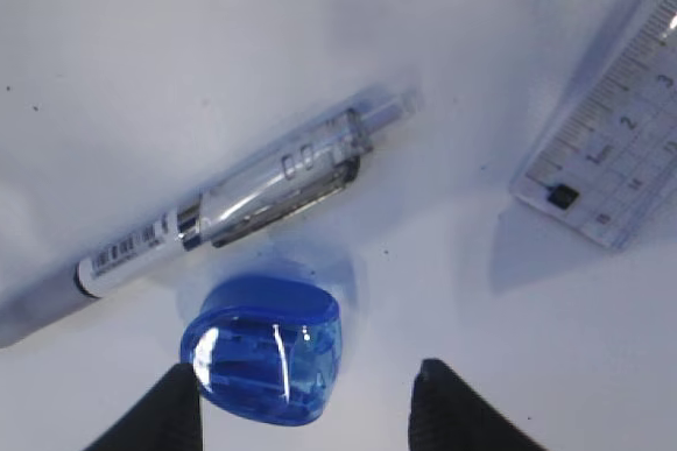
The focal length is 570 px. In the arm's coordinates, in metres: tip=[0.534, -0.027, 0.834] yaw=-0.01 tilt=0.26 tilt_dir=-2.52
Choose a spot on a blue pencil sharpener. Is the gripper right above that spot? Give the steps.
Blue pencil sharpener: at (261, 346)
Where the gripper would land: (319, 310)
Error right in the image ≈ -0.014 m
Error up in the image ≈ -0.010 m
Image right, in the arm's axes = (cos(yaw), sin(yaw)) = (cos(-0.01), sin(-0.01)) = (1.000, -0.010)
Image up, in the arm's axes = (-sin(yaw), cos(yaw)) = (0.010, 1.000)
Move = error right × image right + error up × image up = -0.014 × (1.000, -0.010) + (-0.010) × (0.010, 1.000) = (-0.014, -0.010) m
New position = tip + move = (0.534, -0.027) + (-0.014, -0.010) = (0.520, -0.037) m
Length of the move = √((-0.014)² + (-0.010)²) = 0.017 m
Lined up (within 0.02 m)? 0.017 < 0.02, so yes
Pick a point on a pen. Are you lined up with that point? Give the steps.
Pen: at (316, 162)
Where the gripper would land: (319, 310)
Error right in the image ≈ -0.003 m
Error up in the image ≈ 0.036 m
Image right, in the arm's axes = (cos(yaw), sin(yaw)) = (cos(-0.01), sin(-0.01)) = (1.000, -0.010)
Image up, in the arm's axes = (-sin(yaw), cos(yaw)) = (0.010, 1.000)
Move = error right × image right + error up × image up = -0.003 × (1.000, -0.010) + 0.036 × (0.010, 1.000) = (-0.003, 0.036) m
New position = tip + move = (0.534, -0.027) + (-0.003, 0.036) = (0.531, 0.009) m
Length of the move = √((-0.003)² + 0.036²) = 0.036 m
Lined up (within 0.02 m)? 0.036 ≥ 0.02, so no
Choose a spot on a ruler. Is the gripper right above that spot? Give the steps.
Ruler: at (600, 177)
Where the gripper would land: (319, 310)
Error right in the image ≈ 0.059 m
Error up in the image ≈ 0.034 m
Image right, in the arm's axes = (cos(yaw), sin(yaw)) = (cos(-0.01), sin(-0.01)) = (1.000, -0.010)
Image up, in the arm's axes = (-sin(yaw), cos(yaw)) = (0.010, 1.000)
Move = error right × image right + error up × image up = 0.059 × (1.000, -0.010) + 0.034 × (0.010, 1.000) = (0.059, 0.033) m
New position = tip + move = (0.534, -0.027) + (0.059, 0.033) = (0.593, 0.006) m
Length of the move = √(0.059² + 0.033²) = 0.068 m
Lined up (within 0.02 m)? 0.068 ≥ 0.02, so no
